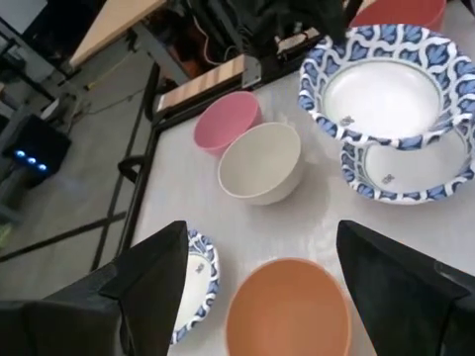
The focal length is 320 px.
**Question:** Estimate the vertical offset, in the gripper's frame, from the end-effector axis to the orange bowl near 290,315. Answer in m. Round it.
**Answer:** down: 0.25 m

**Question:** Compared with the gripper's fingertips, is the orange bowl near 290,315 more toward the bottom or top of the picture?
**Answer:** bottom

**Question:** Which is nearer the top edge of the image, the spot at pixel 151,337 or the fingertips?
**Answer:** the fingertips

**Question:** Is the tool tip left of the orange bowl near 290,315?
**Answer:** yes

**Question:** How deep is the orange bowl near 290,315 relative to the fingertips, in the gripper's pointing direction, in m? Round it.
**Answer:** 0.23 m

